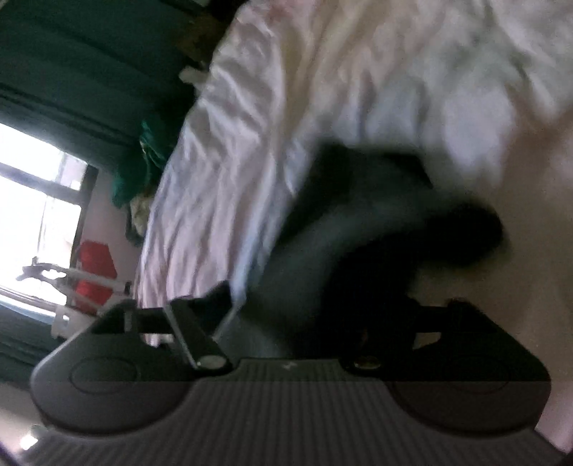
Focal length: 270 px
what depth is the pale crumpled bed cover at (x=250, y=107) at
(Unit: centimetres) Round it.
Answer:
around 40 centimetres
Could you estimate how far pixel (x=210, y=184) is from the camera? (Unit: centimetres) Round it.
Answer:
around 43 centimetres
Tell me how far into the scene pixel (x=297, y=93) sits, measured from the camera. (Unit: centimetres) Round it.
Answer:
around 32 centimetres
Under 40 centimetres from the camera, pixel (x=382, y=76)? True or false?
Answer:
true
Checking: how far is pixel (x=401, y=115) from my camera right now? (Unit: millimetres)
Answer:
around 205 millimetres
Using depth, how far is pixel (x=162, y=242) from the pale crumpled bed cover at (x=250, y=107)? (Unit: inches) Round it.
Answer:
around 13 inches
